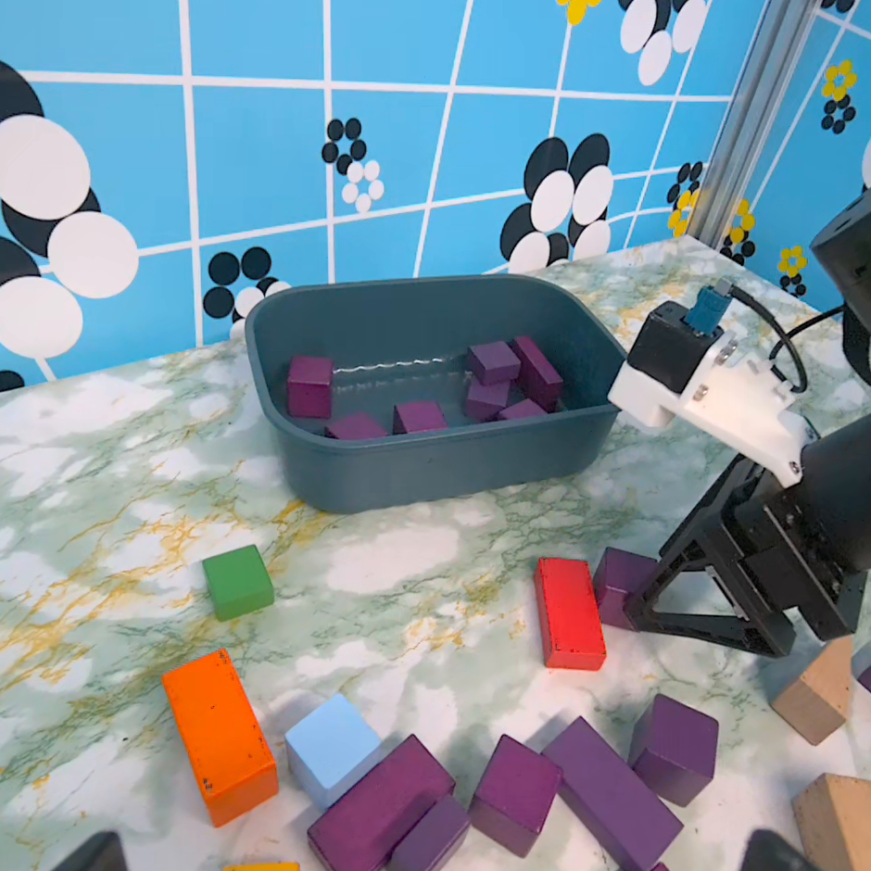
With image x growing to the right, if the target is the light blue cube seen at [332, 743] and the gripper is at the red block seen at [573, 639], is the error (target x minus gripper x) negative or positive?
negative
From the camera's view, which side of the orange block seen at [215, 716] should you push, left or right, to slide it toward the red block seen at [573, 639]?
left
